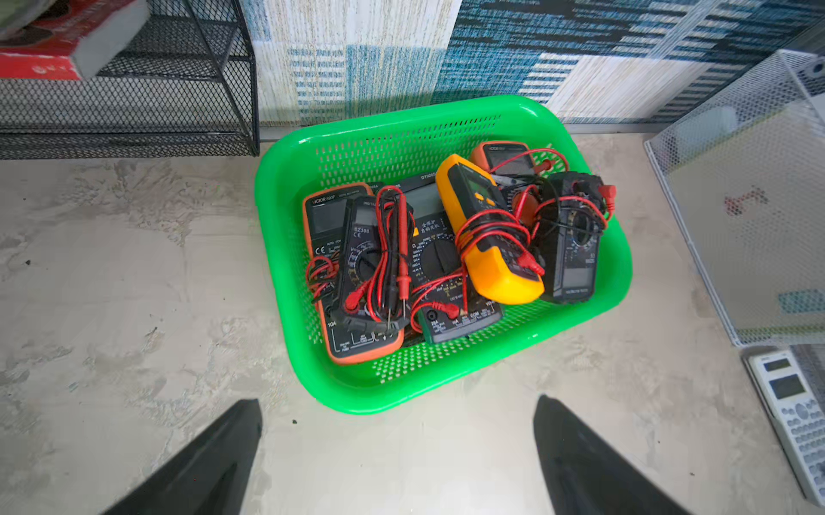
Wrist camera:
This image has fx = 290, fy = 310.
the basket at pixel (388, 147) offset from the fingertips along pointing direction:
28.6 centimetres.
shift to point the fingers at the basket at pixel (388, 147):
Left 1.6 centimetres, up 3.8 centimetres.
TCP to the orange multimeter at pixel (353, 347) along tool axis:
13.3 centimetres.
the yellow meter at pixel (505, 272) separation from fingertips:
14.6 centimetres.
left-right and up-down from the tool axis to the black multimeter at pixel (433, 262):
Right 3.1 centimetres, down 4.8 centimetres.
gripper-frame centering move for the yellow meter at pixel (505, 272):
Right 7.7 centimetres, down 2.2 centimetres.
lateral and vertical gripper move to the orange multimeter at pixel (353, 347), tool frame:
Left 4.3 centimetres, down 10.2 centimetres.
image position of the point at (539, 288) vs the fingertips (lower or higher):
Higher.
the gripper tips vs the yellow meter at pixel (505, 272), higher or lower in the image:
Lower.
